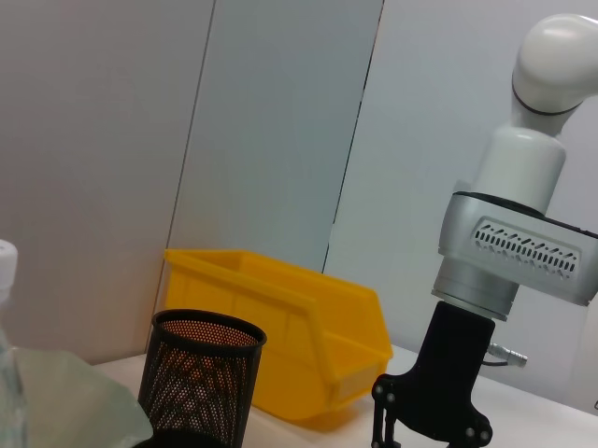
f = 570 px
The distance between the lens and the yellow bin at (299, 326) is 51.2 cm.
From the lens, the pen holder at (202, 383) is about 37.7 cm away.
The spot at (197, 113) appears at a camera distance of 62.5 cm.
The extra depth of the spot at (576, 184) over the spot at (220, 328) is 37.1 cm.
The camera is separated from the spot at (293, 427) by 52.6 cm.
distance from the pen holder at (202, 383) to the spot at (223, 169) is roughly 35.3 cm
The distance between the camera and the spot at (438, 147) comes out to 91.0 cm.
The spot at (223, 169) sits 68.5 cm from the camera.
